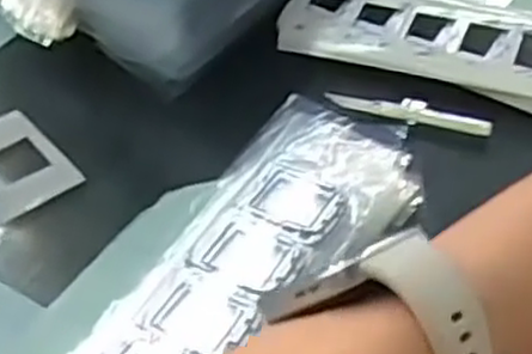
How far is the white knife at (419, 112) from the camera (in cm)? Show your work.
Edges: (324, 96), (493, 126)
Real span across the line of sight ≈ 10.9 cm
Span in pixels = √((493 − 324)² + (126 − 96)²) = 172 px
Focal length ≈ 870 px
Distance from the camera = focal length × real span / span in pixels = 870 × 10.9 / 172 = 55.1 cm
